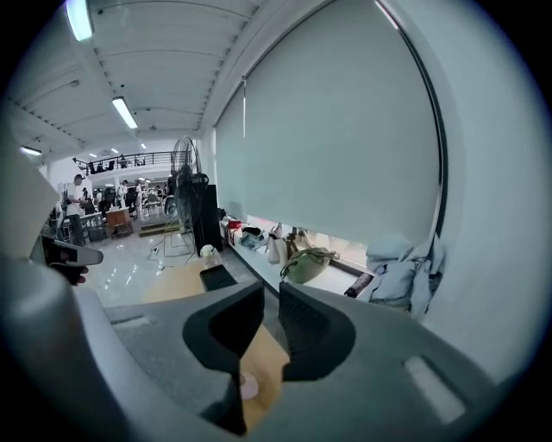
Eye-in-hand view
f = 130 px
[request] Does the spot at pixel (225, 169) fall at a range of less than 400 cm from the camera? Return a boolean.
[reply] True
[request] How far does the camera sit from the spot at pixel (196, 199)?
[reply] 104 cm
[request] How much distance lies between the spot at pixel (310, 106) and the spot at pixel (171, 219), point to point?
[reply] 368 cm
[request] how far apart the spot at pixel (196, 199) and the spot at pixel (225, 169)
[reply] 138 cm
